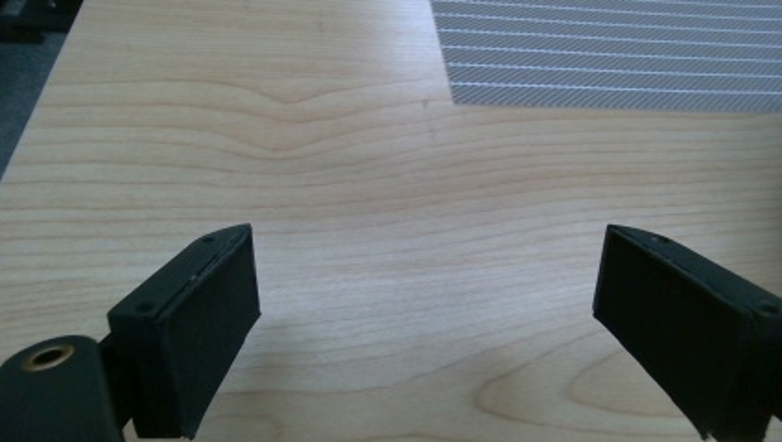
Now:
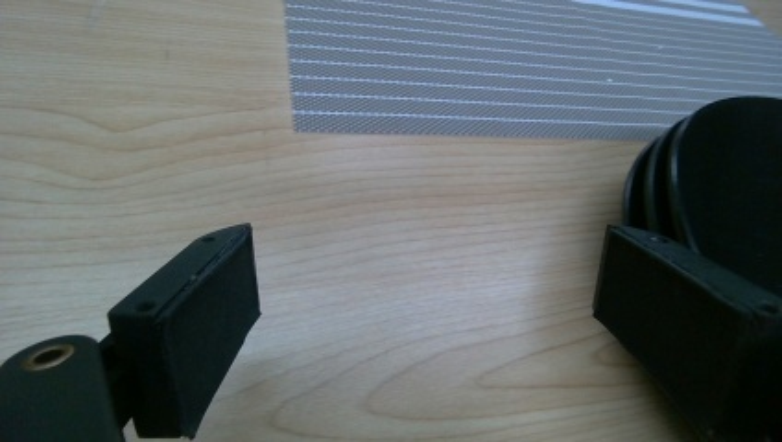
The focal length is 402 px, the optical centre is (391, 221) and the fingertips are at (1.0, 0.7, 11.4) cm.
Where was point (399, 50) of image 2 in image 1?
[549, 17]
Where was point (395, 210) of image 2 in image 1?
[569, 188]
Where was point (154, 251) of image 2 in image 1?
[339, 222]
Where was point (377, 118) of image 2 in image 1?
[536, 90]
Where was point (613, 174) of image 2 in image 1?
out of view
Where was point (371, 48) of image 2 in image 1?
[519, 16]
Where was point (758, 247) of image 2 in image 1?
out of view
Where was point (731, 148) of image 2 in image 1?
out of view
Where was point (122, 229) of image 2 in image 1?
[306, 199]
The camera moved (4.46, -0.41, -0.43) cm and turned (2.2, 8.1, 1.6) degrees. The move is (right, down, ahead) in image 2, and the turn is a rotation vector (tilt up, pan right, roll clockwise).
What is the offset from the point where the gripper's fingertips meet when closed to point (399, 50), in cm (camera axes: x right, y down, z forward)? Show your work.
Match in image 1: (549, 17)
Lens distortion: small
With the camera's turn undone = (549, 17) rotated by (-2.2, -8.1, -1.6) degrees = (479, 41)
Disparity in x = 479 - 399 = 80 px
Pixels from centre = 479 - 391 = 88 px
Depth = (focal length · move right - pixels from centre · move ahead) / disparity = (402 · 4.46 - 88 · (-0.43)) / 80 = (1792.92 - (-37.84)) / 80 = 1830.76 / 80 = 22.9 cm
Right of the camera = (x - centre x) · depth / focal length = (399 - 391) · 22.9 / 402 = 0.5 cm
Down from the camera = (y - centre y) · depth / focal length = (50 - 221) · 22.9 / 402 = -9.7 cm
From the fingertips = (right, down, depth) - fingertips = (0.5, -9.7, 22.9) - (1.0, 0.7, 11.4) = (-0.5, -10.4, 11.5) cm
Between the fingers? no
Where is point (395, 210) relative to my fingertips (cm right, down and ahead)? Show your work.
Match in image 1: (569, 188)
Lens distortion: small
With the camera's turn undone = (569, 188) rotated by (-2.2, -8.1, -1.6) degrees = (504, 201)
Disparity in x = 504 - 395 = 109 px
Pixels from centre = 504 - 391 = 113 px
Depth = (focal length · move right - pixels from centre · move ahead) / disparity = (402 · 4.46 - 113 · (-0.43)) / 109 = (1792.92 - (-48.59)) / 109 = 1841.51 / 109 = 16.9 cm
Right of the camera = (x - centre x) · depth / focal length = (395 - 391) · 16.9 / 402 = 0.2 cm
Down from the camera = (y - centre y) · depth / focal length = (210 - 221) · 16.9 / 402 = -0.5 cm
From the fingertips = (right, down, depth) - fingertips = (0.2, -0.5, 16.9) - (1.0, 0.7, 11.4) = (-0.8, -1.2, 5.5) cm
Between the fingers? no
